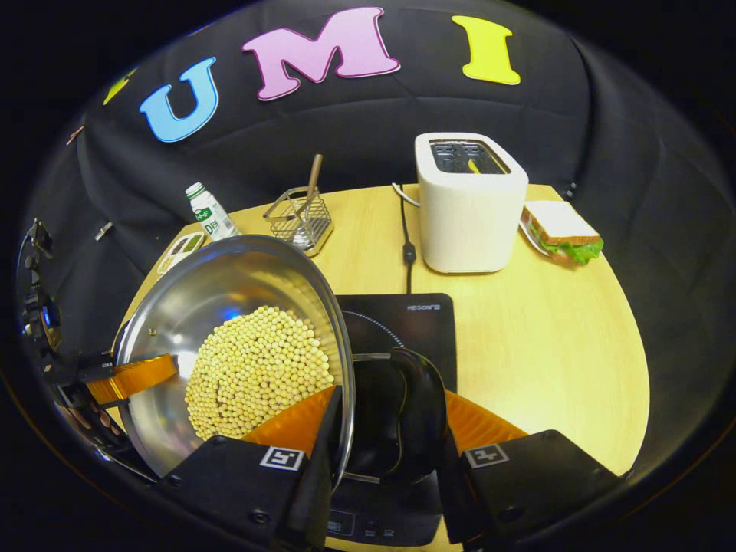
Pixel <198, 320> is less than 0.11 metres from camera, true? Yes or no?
no

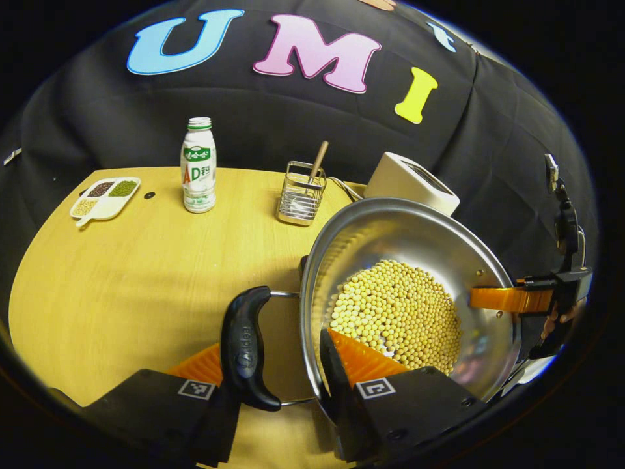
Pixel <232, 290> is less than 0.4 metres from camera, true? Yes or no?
yes

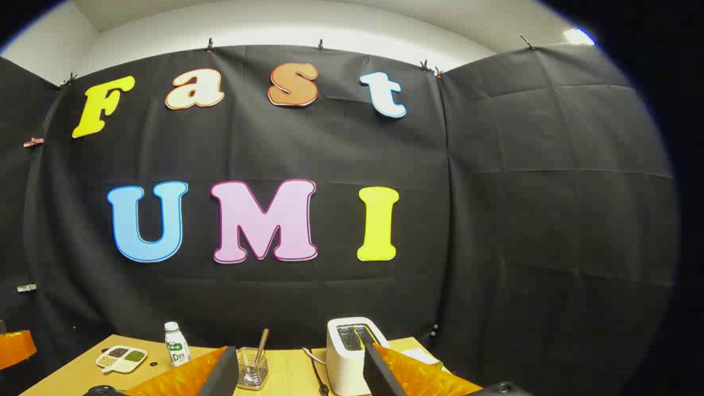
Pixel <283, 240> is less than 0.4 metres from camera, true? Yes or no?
no

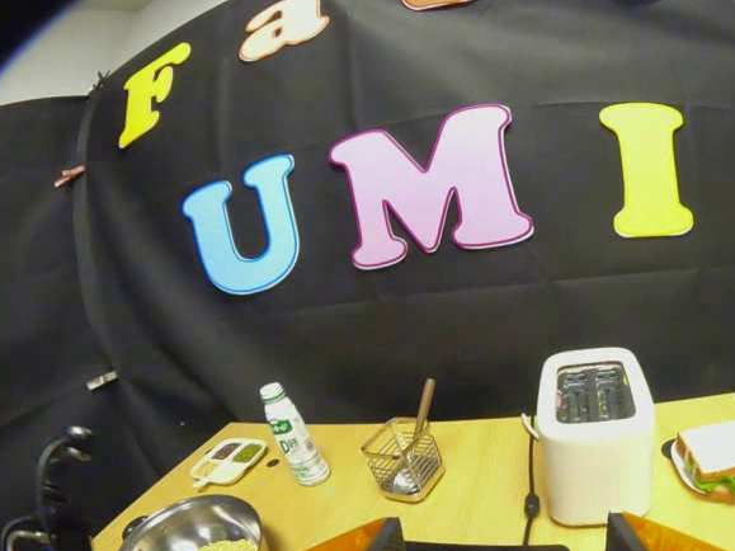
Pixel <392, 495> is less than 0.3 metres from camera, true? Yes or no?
no

